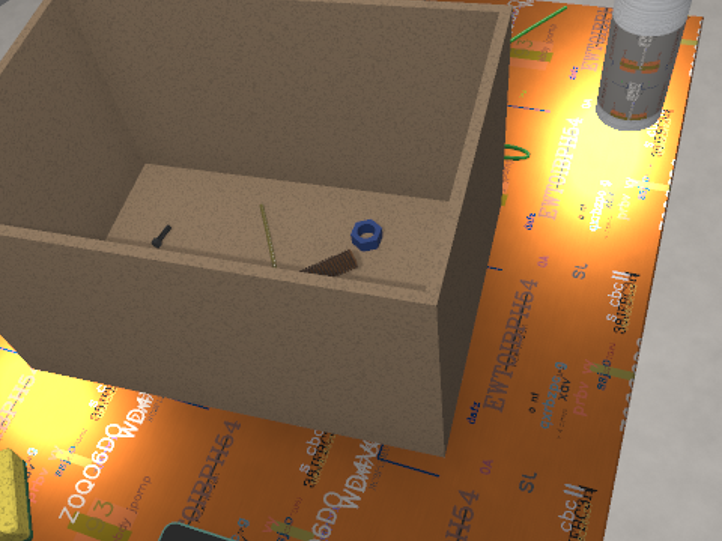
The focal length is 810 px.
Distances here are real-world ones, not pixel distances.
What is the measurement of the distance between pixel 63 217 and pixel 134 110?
13.3 centimetres

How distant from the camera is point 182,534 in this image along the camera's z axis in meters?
0.610

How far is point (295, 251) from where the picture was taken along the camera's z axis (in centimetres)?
76.3

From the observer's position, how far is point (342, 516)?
2.015ft

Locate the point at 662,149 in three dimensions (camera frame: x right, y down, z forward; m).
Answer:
(0.284, -0.114, 0.789)

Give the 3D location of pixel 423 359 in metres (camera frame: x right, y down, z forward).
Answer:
(0.039, 0.056, 0.511)

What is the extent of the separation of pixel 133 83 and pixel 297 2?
0.207 meters

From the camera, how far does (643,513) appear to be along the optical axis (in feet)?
3.929

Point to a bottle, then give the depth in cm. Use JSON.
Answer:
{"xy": [646, 32], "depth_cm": 71.2}

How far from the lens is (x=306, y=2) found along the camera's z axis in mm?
627

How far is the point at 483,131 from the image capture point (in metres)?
0.542

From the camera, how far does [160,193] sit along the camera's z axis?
0.825 metres

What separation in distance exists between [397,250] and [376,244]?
0.067 feet

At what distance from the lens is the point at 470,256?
58.1 cm
